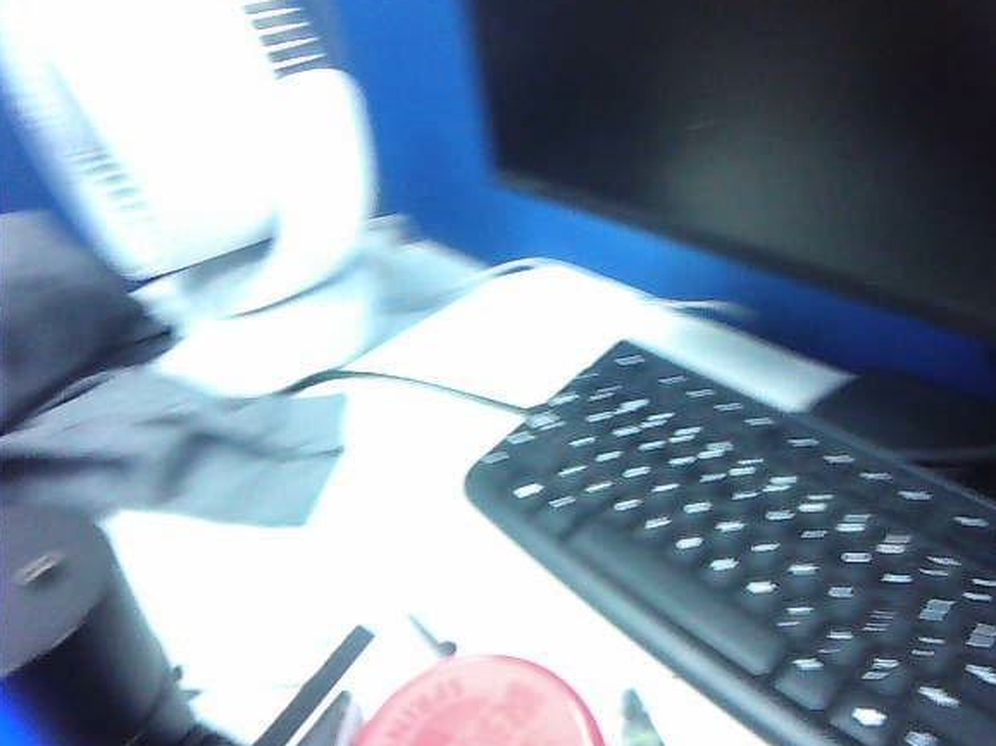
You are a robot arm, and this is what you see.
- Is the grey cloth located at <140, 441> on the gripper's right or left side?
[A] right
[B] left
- B
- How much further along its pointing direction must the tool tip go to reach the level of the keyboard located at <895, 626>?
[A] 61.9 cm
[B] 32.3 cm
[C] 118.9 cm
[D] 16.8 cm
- D
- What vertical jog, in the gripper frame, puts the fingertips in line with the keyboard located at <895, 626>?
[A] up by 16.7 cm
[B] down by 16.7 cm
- B
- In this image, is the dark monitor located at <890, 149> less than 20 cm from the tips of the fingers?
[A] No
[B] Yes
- A
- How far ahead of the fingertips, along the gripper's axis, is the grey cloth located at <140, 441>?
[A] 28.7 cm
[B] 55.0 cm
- A
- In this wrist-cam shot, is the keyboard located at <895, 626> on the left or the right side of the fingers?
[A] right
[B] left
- A
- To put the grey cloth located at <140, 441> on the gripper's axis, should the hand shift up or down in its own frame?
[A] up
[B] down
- B
